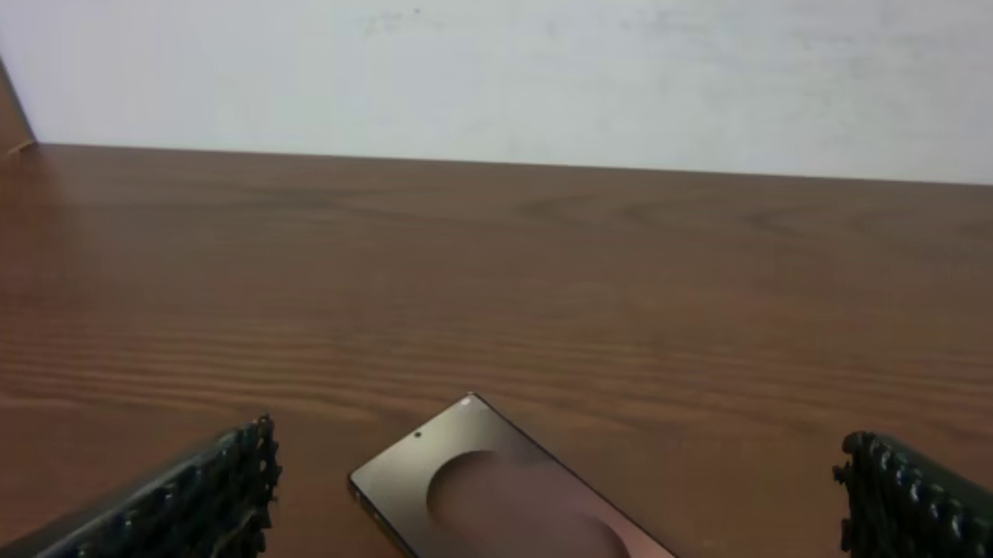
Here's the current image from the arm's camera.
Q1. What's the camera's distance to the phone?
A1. The camera is 26.6 centimeters from the phone.

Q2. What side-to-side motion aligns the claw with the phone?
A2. That's 3.9 centimeters to the left.

